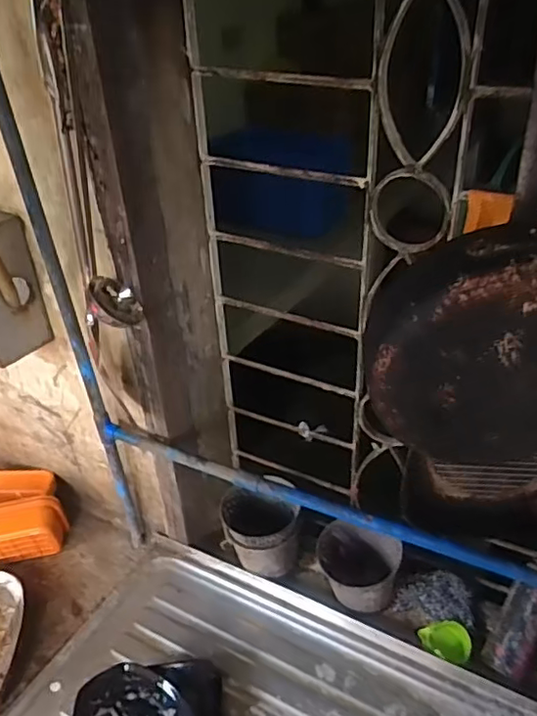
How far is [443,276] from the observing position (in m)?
0.49

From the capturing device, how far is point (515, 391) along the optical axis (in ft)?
1.75

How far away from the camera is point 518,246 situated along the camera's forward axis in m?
0.47

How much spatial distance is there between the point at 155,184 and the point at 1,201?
245mm

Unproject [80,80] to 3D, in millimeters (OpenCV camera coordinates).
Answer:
(-206, -303, 682)

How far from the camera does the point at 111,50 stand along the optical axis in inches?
26.68

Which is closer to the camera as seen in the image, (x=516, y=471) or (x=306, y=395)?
(x=516, y=471)

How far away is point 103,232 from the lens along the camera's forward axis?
0.79 meters

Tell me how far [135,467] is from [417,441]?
2.008 feet

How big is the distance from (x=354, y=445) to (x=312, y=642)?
0.33 meters

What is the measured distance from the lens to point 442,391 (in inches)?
21.18

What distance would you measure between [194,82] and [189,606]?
0.82 metres

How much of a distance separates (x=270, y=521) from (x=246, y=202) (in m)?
1.40

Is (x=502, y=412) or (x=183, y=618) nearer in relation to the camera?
(x=502, y=412)

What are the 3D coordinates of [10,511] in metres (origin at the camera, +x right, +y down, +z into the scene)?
(-0.472, 0.282, 1.083)

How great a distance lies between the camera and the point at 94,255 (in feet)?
2.54

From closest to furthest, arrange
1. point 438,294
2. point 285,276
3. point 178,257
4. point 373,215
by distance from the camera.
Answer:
point 438,294 → point 373,215 → point 178,257 → point 285,276

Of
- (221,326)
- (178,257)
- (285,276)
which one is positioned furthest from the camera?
(285,276)

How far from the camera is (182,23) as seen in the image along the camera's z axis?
0.77 m

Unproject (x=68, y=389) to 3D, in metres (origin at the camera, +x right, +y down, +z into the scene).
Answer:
(-0.342, 0.057, 1.027)

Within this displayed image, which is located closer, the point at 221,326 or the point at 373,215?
the point at 373,215

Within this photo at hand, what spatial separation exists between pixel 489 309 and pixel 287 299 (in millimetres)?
1456

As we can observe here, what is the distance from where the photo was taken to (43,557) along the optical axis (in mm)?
1104
